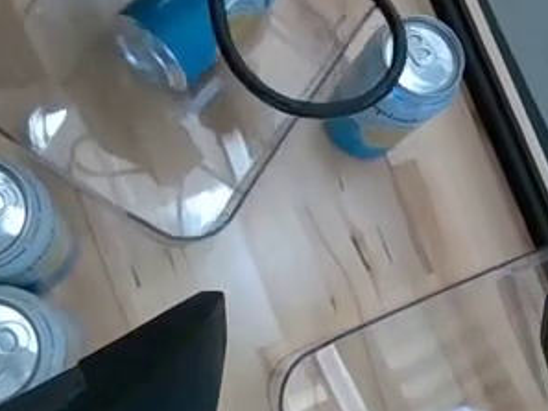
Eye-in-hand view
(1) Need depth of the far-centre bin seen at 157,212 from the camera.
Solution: 43.7 cm
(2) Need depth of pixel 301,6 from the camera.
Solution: 49.5 cm
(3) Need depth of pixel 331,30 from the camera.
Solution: 49.5 cm
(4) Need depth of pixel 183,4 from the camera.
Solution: 40.7 cm
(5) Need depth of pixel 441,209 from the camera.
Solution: 48.1 cm
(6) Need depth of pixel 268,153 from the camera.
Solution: 46.2 cm
